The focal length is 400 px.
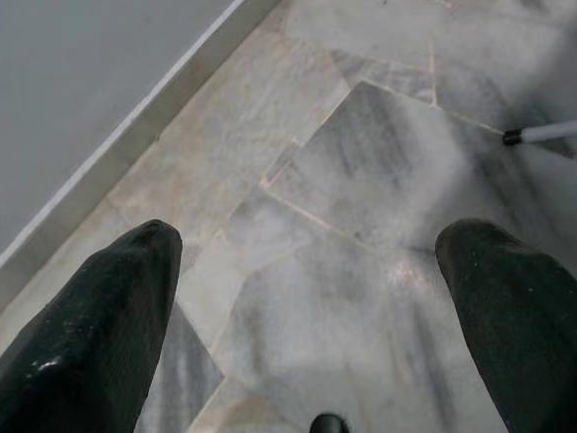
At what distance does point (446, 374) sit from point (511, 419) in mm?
618

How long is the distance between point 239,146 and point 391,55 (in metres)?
0.39

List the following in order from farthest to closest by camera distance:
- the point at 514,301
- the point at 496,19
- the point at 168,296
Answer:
the point at 496,19 > the point at 168,296 > the point at 514,301

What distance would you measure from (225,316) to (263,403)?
163mm

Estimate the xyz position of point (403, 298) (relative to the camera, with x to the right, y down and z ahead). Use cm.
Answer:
(19.4, 13.8, 67.4)

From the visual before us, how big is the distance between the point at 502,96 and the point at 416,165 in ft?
0.76

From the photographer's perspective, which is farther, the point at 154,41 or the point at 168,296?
the point at 154,41

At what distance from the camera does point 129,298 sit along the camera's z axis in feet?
0.23

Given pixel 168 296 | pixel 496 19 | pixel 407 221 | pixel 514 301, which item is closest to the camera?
pixel 514 301

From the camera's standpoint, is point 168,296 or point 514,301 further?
point 168,296

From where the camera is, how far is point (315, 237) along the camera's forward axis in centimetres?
75.0

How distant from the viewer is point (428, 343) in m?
0.64

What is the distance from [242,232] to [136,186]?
0.29m

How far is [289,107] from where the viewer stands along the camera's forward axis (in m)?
0.88

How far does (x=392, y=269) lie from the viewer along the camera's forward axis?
69.6 centimetres

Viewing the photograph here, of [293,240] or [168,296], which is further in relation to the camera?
[293,240]

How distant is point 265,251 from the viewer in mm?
761

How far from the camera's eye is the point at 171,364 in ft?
2.36

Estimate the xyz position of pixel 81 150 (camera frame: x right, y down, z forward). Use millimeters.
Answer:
(-419, -134, 816)

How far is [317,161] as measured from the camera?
812 mm

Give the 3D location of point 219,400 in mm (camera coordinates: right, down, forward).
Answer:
(-116, 312, 677)

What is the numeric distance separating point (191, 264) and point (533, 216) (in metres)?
0.63

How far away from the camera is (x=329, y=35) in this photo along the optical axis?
925mm
